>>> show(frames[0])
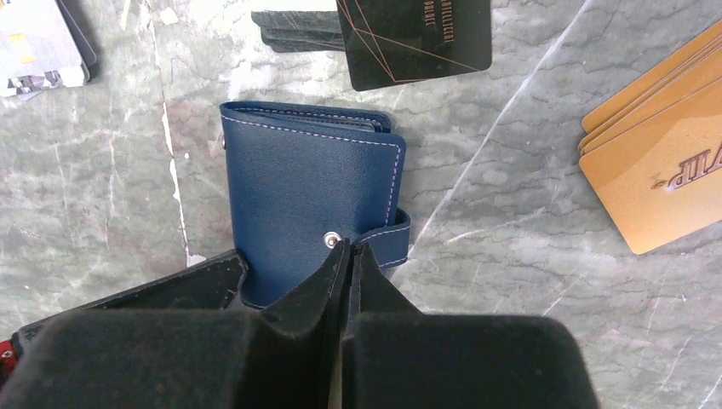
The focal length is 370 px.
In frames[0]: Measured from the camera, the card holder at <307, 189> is 156 millimetres away.
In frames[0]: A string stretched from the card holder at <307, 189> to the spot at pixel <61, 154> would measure 141 millimetres.
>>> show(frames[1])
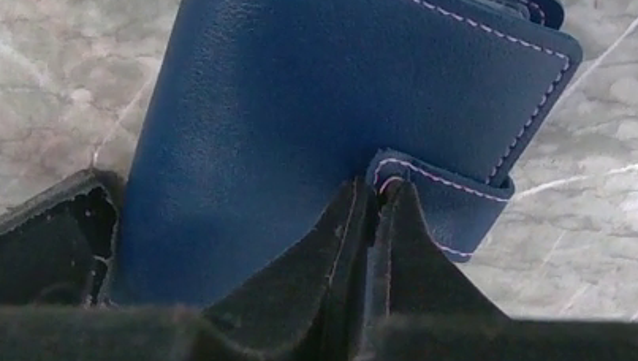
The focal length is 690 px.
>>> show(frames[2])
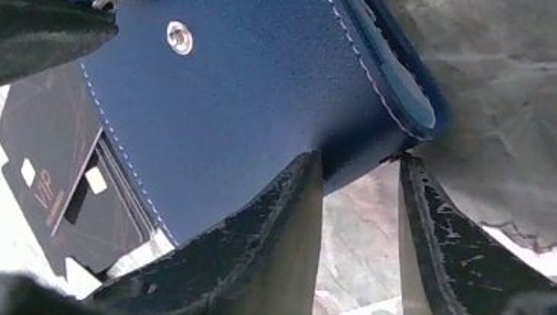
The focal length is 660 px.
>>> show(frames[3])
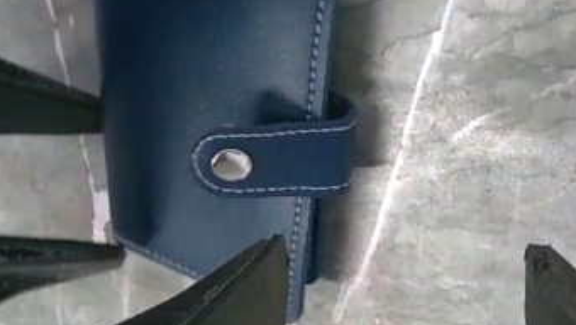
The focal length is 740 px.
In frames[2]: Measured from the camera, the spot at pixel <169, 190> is 196 millimetres away.
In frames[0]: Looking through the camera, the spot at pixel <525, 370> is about 30 millimetres away.
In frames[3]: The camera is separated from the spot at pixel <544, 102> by 166 millimetres.
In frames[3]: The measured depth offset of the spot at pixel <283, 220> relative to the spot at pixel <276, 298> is 61 millimetres.
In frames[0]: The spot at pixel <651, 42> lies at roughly 128 millimetres from the camera.
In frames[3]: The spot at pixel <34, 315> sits 329 millimetres from the camera.
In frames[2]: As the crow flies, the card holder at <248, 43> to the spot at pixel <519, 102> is 63 millimetres.
